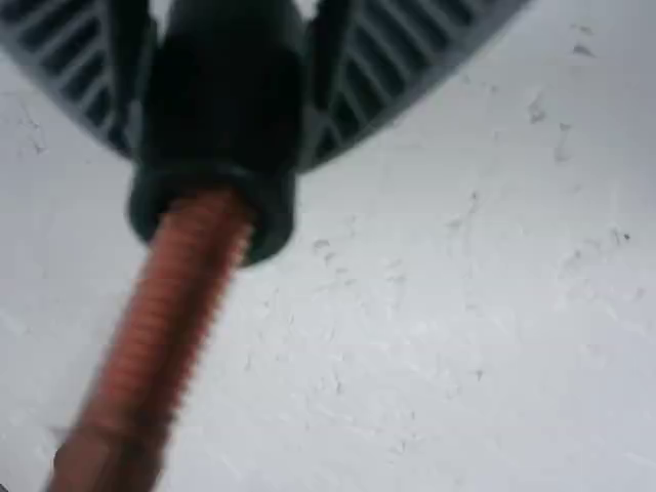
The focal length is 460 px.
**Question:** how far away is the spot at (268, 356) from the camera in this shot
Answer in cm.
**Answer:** roughly 22 centimeters

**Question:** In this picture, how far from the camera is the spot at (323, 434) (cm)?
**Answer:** roughly 21 centimeters

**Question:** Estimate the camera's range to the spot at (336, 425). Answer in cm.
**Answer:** roughly 21 centimeters

